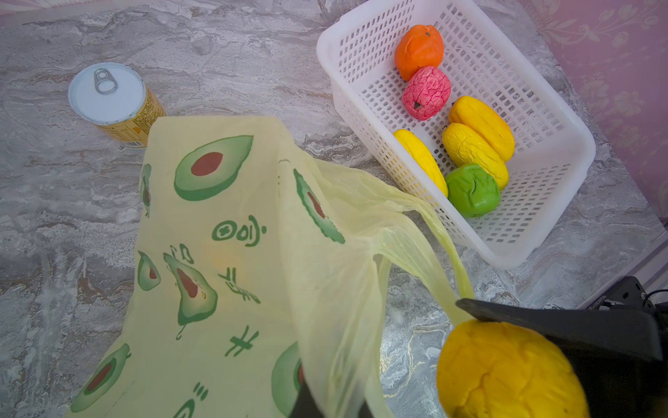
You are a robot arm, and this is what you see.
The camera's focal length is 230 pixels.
sensor-to-point at (x=415, y=390) distance: 12.3 in
farther from viewpoint the point at (x=434, y=38) vs the point at (x=139, y=77): the point at (x=434, y=38)
dist the point at (x=203, y=89) to the point at (x=139, y=77): 3.3 in
the point at (x=451, y=183) to the point at (x=434, y=38) straight line: 8.6 in
depth at the point at (x=427, y=161): 12.8 in
